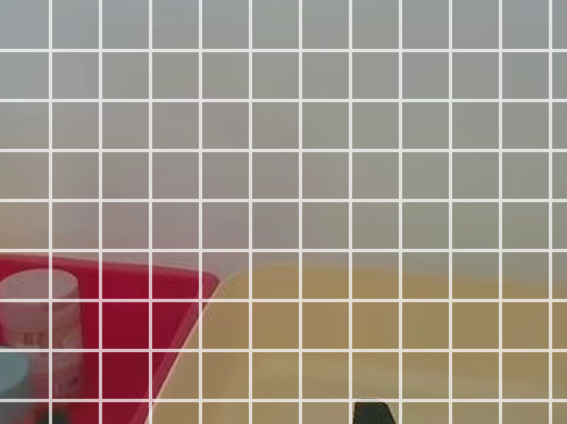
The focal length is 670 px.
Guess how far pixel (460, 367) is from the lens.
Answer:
46 cm.
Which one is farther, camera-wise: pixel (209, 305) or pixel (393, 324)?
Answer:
Pixel (393, 324).
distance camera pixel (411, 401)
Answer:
45 cm.
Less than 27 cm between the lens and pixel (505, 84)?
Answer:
No.
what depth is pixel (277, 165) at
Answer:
50 cm.
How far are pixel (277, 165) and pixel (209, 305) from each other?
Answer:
14 cm.
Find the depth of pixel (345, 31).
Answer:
44 cm.
